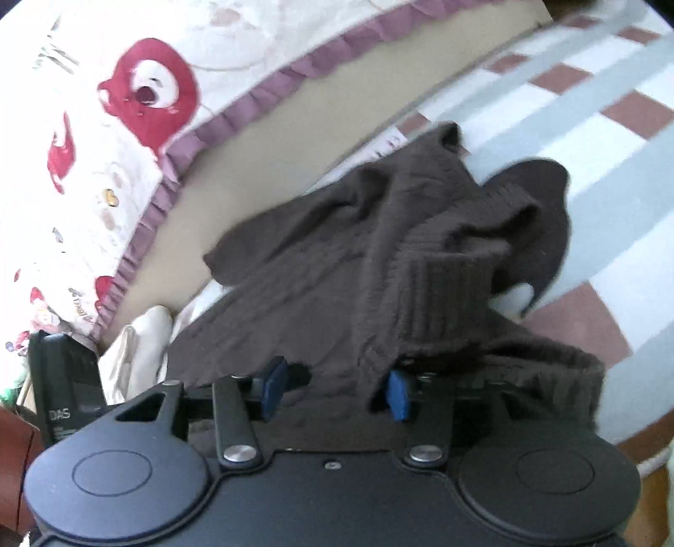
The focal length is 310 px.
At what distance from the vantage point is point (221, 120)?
437mm

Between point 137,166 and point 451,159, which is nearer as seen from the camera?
point 451,159

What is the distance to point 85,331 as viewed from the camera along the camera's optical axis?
2.600 ft

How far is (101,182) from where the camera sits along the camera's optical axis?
488mm

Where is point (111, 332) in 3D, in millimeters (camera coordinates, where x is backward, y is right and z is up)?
(-796, -722, -127)

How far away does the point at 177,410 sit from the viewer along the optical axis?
0.232 ft

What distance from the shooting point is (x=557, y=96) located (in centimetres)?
21.6

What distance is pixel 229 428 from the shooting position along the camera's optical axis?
0.06 meters

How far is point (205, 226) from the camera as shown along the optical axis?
590 millimetres

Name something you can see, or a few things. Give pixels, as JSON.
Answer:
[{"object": "rumpled dark brown knitted sweater", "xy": [379, 253]}]

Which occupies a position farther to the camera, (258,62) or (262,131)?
(262,131)

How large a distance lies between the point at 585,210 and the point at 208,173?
0.56 m

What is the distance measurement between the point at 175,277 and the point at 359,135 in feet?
1.71

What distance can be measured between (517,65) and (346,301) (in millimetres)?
402

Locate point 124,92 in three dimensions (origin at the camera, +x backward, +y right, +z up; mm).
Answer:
(-375, -384, 358)

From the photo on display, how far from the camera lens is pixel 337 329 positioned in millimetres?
236

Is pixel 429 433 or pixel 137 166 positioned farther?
pixel 137 166
